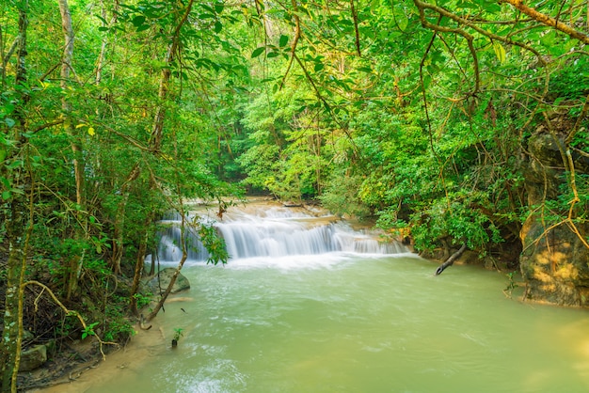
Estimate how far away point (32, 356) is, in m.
3.445
